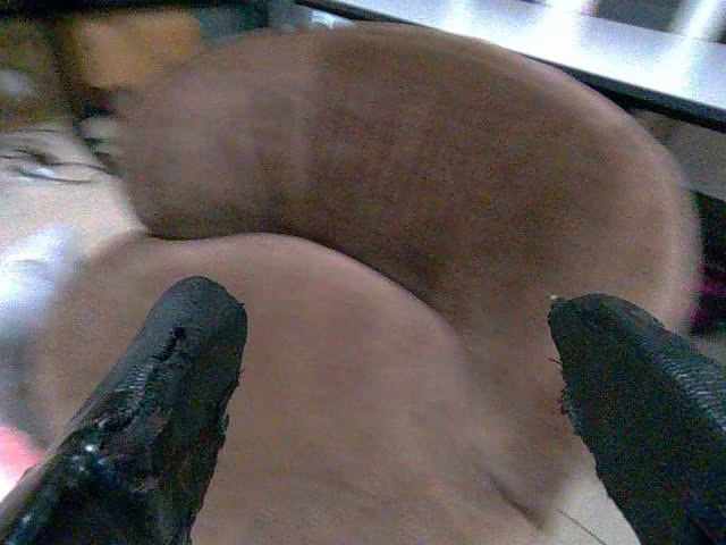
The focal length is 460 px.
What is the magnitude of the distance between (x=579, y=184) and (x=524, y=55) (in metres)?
0.31

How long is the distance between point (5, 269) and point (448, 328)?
69.1 cm

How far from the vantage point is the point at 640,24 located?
3.686 feet

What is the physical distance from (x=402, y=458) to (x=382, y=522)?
0.239 feet

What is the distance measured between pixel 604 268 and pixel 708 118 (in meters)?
0.34

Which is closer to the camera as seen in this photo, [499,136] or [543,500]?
[543,500]

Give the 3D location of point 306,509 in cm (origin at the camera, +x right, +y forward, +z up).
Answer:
(-5.5, 45.4, -24.0)

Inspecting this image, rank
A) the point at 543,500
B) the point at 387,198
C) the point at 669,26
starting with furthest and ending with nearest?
the point at 669,26
the point at 387,198
the point at 543,500

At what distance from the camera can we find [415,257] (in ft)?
2.37

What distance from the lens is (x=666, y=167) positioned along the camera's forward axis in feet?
1.73

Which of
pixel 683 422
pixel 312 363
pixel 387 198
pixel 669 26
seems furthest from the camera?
pixel 669 26

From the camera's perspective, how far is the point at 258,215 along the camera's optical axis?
83.6 cm

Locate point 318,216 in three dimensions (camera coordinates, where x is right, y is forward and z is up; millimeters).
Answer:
(-78, 814, 91)

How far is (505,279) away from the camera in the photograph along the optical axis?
0.56 m

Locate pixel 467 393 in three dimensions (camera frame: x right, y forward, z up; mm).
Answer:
(140, 606, -166)

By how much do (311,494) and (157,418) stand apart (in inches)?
17.93

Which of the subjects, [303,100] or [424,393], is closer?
[424,393]

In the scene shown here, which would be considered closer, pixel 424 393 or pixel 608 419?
pixel 608 419

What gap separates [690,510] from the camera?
64mm

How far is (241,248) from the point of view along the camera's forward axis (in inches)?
31.57

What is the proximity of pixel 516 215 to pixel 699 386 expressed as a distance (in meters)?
0.55

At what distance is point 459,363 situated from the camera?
2.140ft

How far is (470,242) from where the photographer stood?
64.8 centimetres
